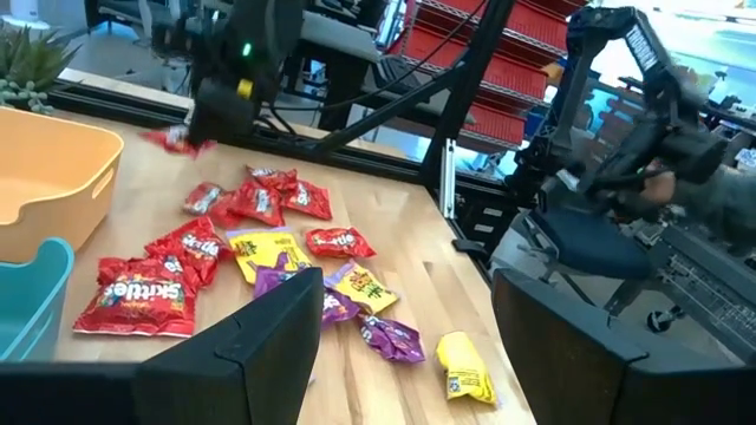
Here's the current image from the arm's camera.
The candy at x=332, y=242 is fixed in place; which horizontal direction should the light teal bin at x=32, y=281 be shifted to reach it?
right
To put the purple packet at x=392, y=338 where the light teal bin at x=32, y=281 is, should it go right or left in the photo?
left
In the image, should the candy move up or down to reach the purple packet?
down
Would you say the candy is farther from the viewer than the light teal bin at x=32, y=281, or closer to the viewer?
farther
